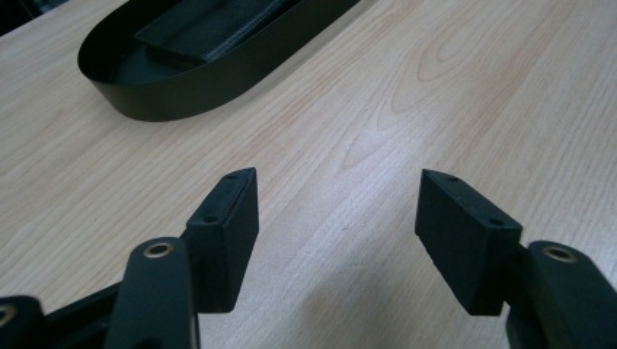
Operator: Q: distance between point (485, 130) and point (552, 185) (m)? Roughly is fine. Number only.
Robot: 0.04
Operator: i need the depth for point (475, 215)
I need it in m. Roughly is fine. Number only.
Robot: 0.07
Operator: Of point (552, 185) and point (92, 63), which lies nearer to the camera?
Robot: point (552, 185)
